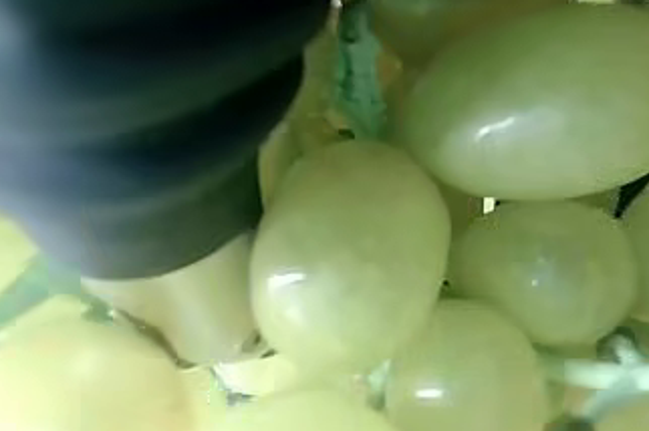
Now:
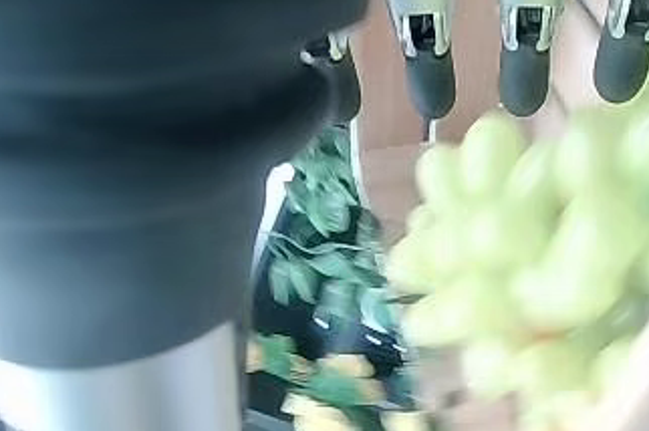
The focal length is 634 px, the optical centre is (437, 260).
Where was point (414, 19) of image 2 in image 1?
moved
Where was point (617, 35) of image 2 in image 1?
moved
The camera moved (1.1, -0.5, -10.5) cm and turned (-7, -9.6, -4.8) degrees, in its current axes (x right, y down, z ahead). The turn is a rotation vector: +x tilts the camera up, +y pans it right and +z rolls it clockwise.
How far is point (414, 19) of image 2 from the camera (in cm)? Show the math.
Match in image 1: it moved, so can't triangulate
Estimated depth ≈ 12.9 cm
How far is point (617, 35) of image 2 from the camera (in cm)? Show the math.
Match in image 1: it moved, so can't triangulate
Estimated depth ≈ 13.8 cm
